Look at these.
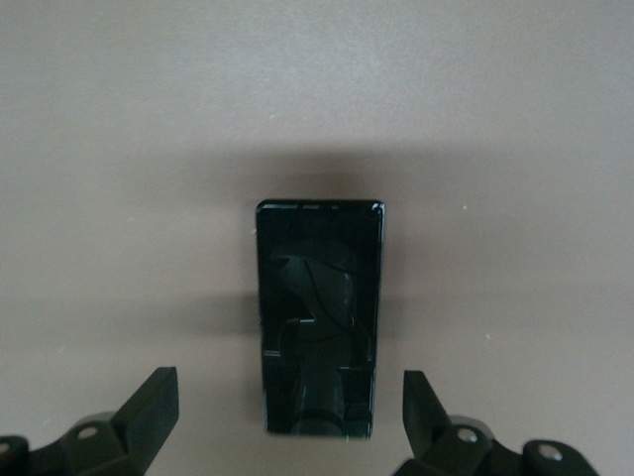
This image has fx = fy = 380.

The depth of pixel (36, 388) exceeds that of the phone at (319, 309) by 3.7 centimetres.
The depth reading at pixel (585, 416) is 25.6 centimetres.
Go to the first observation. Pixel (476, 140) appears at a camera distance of 20.5 centimetres.
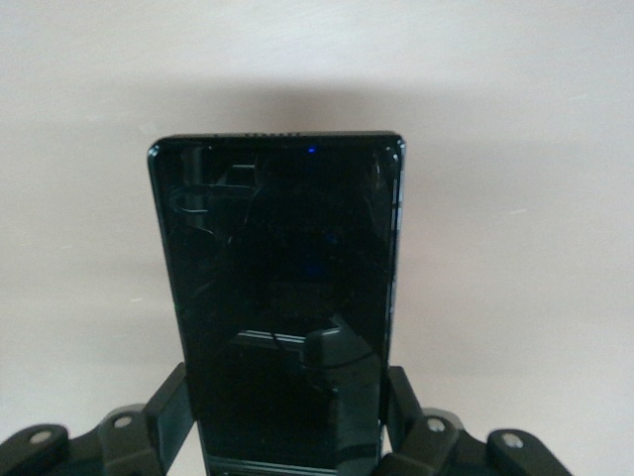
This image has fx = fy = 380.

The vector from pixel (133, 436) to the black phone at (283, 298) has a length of 5.5 centimetres.
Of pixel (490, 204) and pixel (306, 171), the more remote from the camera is pixel (490, 204).
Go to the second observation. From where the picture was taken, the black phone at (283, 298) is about 11.7 centimetres away.
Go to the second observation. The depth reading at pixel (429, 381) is 26.9 centimetres.
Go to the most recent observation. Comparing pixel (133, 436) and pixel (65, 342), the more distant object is pixel (65, 342).
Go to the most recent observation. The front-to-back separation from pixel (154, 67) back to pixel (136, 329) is 6.4 centimetres.
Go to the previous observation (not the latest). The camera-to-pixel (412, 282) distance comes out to 22.9 centimetres.
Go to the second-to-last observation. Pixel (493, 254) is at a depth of 22.3 centimetres.
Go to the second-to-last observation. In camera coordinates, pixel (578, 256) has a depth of 22.3 centimetres.
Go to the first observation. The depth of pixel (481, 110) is 20.0 centimetres.
